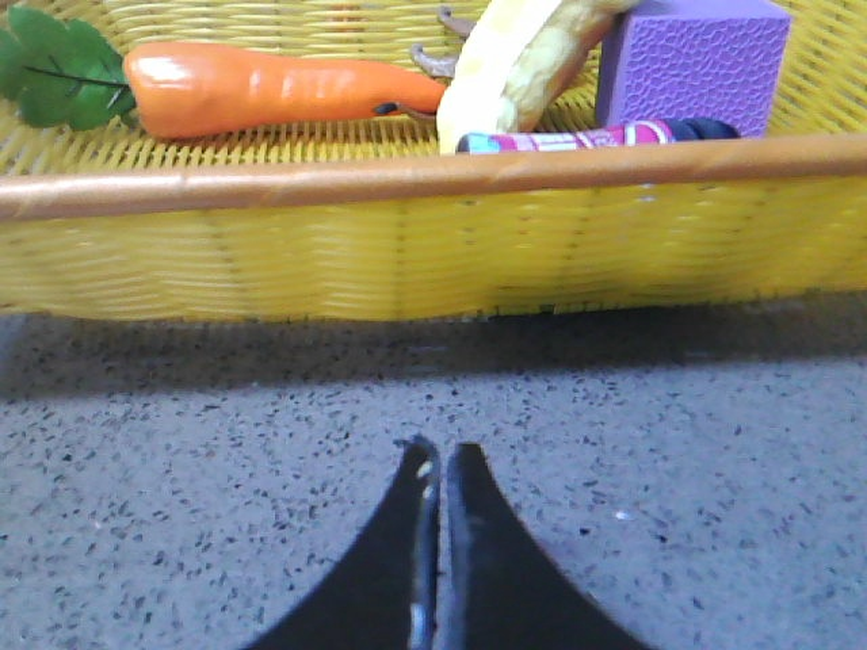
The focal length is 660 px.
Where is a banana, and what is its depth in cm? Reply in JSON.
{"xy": [522, 61], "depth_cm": 27.3}
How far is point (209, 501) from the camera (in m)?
0.158
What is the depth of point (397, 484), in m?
0.097
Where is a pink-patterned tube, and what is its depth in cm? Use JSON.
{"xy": [596, 136], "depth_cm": 20.0}
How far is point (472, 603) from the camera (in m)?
0.069
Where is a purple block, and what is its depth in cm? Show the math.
Position in the image: (691, 61)
Opposite edges: (602, 57), (779, 69)
Span in pixels = √((779 - 602)² + (69 - 57)²) = 177 px
True span ≈ 7.0 cm
Distance = focal length × true span / span in pixels = 660 × 7.0 / 177 = 26.1 cm
